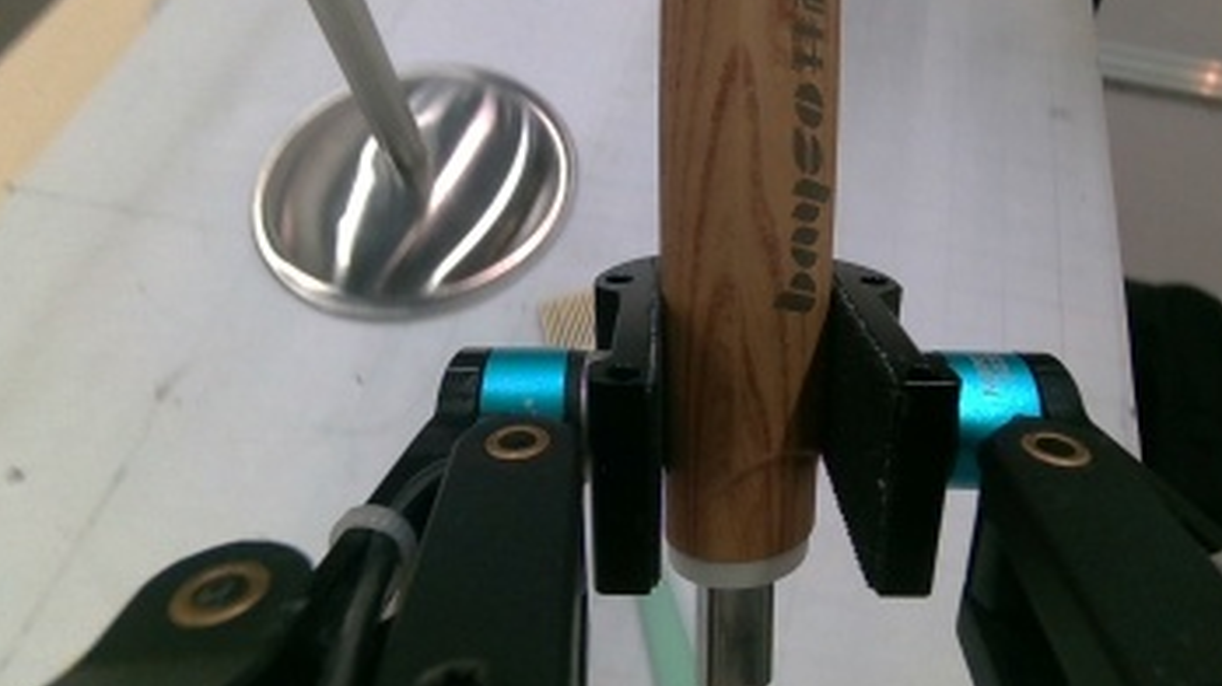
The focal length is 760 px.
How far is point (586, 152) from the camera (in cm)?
36.4
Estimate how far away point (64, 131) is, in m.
0.371
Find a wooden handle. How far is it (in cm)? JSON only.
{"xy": [751, 12], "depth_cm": 7.9}
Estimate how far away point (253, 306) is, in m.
0.320
